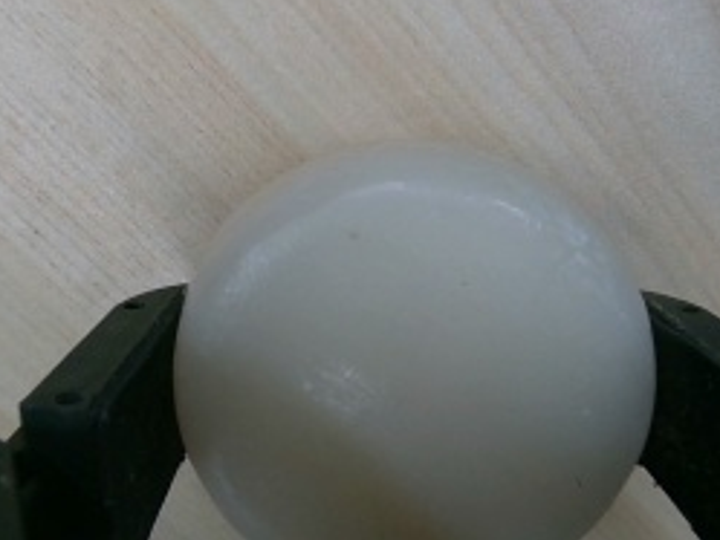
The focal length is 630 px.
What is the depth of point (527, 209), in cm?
7.6
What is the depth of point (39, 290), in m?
0.121
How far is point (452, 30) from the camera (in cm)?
10.7
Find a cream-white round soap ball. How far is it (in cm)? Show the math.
Location: (414, 376)
Edges: (177, 372), (652, 372)
Size in the image = 652 - 177 = 475 px
Actual size ≈ 6.1 cm
Depth = focal length · actual size / size in the image = 630 · 6.1 / 475 = 8.1 cm
